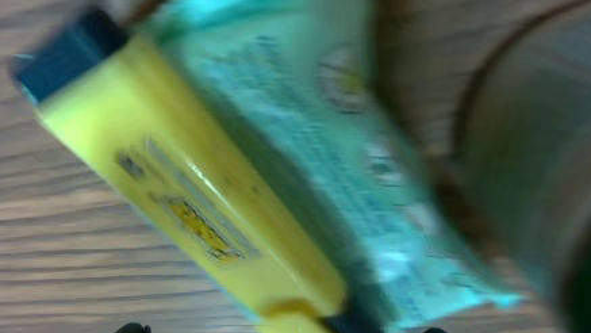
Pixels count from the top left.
Operator: What's the depth to the spot at pixel <173, 213>?
Robot: Roughly 9.5 cm from the viewpoint.
Operator: For the spot at pixel <507, 138> and the spot at pixel <33, 126>, whose distance to the camera is larger?
Robot: The spot at pixel <33, 126>.
Operator: What's the camera depth reading for the spot at pixel <156, 261>?
Robot: It's 14.8 cm away.
Operator: Tell me how far into the scene the spot at pixel <118, 136> sits, measured from the camera.
Robot: 8.6 cm or so.
Operator: What distance separates the spot at pixel <583, 118> from the camera?
Robot: 7.5 cm.
Operator: Quick one: depth of the spot at pixel <208, 142>?
Robot: Roughly 8.8 cm from the viewpoint.
Operator: how far is it the spot at pixel <173, 213> to the spot at pixel <156, 261>
Robot: The distance is about 6.1 cm.
